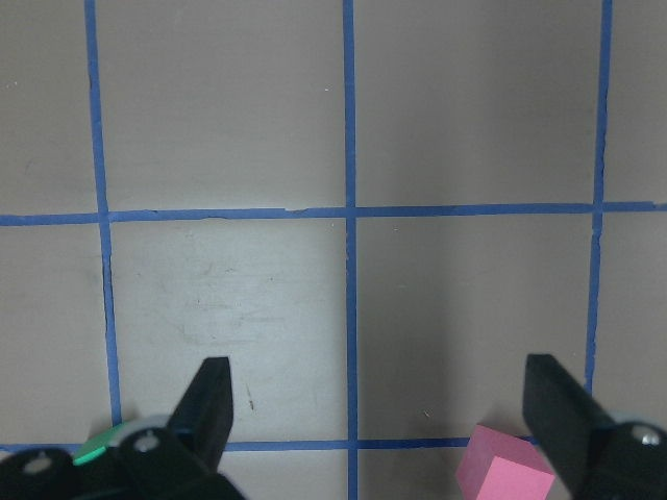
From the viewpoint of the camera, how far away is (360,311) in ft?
1.593

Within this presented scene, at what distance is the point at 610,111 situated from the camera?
465 millimetres

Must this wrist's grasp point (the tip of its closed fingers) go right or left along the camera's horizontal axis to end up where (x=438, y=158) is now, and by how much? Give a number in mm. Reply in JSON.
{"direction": "right", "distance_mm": 81}

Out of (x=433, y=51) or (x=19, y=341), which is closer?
(x=433, y=51)

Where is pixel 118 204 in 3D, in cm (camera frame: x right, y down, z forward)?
(-21.7, -4.2, 47.2)

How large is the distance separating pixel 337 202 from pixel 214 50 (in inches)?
7.19

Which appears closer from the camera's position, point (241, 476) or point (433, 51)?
point (433, 51)

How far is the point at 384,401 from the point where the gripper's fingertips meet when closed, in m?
0.358

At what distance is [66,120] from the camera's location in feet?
1.518

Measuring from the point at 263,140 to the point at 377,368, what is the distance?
252 mm

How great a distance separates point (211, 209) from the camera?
0.473 metres

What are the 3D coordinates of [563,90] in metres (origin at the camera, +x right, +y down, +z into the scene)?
(0.210, -0.150, 0.462)

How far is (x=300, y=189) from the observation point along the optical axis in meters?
0.471

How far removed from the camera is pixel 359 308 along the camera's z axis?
485 millimetres

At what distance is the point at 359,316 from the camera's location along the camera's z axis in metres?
0.486

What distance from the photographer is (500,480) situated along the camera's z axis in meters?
0.442

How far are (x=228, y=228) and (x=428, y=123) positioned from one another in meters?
0.218

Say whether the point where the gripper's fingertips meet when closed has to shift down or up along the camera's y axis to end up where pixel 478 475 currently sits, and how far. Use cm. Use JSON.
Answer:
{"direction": "down", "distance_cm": 17.4}

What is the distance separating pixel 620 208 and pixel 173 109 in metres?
0.442

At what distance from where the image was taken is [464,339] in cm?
48.9

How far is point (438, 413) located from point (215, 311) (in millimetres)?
248

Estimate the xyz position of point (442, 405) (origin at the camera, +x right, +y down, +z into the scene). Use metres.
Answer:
(0.102, 0.161, 0.497)

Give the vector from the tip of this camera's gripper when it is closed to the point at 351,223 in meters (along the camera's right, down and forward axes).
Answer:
(-0.002, -0.063, 0.316)
